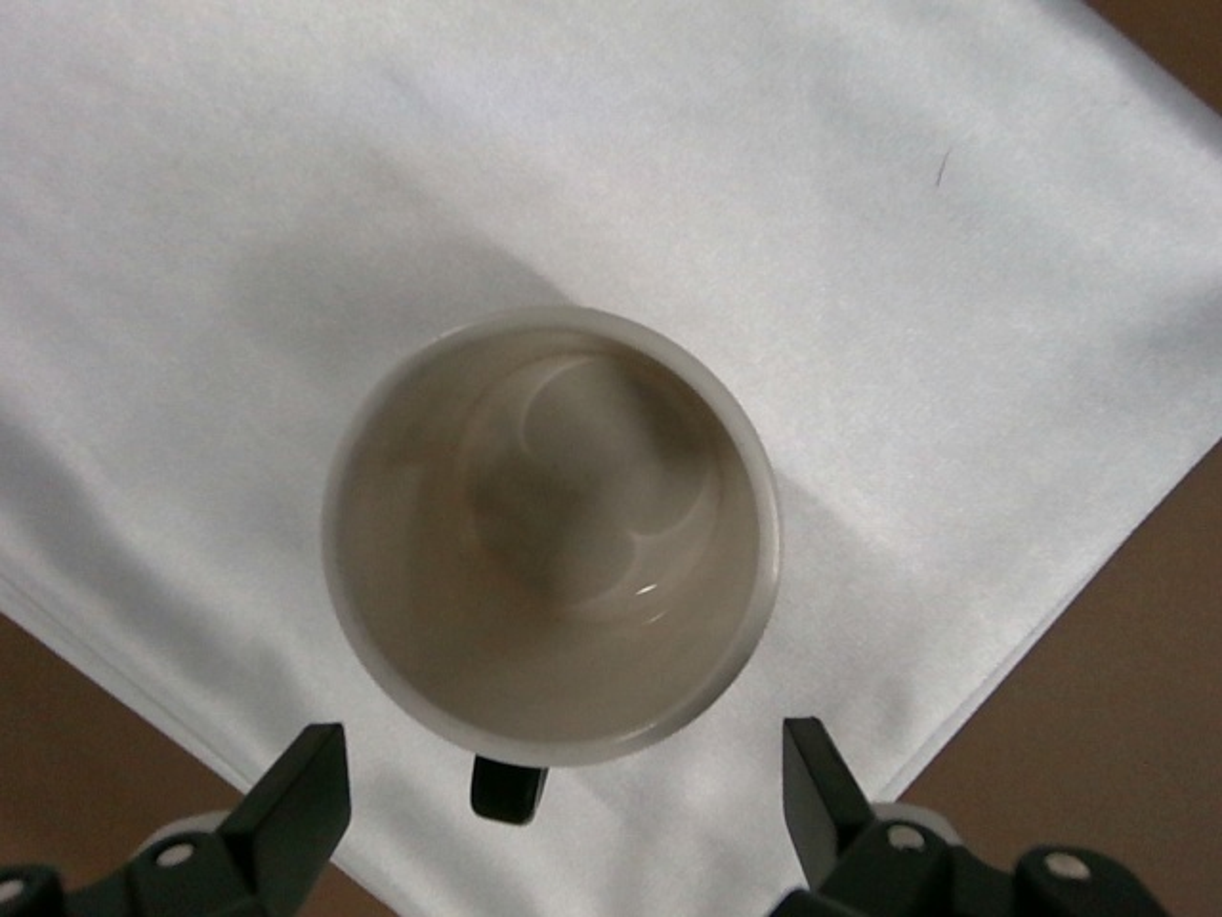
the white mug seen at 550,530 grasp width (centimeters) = 9.9
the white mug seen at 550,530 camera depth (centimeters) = 23.2
